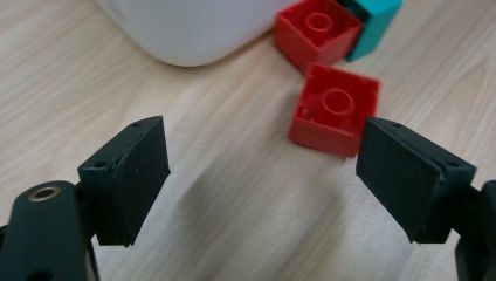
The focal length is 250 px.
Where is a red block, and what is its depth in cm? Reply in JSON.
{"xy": [336, 105], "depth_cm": 11.7}
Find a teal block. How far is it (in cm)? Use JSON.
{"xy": [374, 12], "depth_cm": 11.9}
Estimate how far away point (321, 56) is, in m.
0.125
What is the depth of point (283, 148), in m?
0.122
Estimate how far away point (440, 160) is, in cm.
6.7
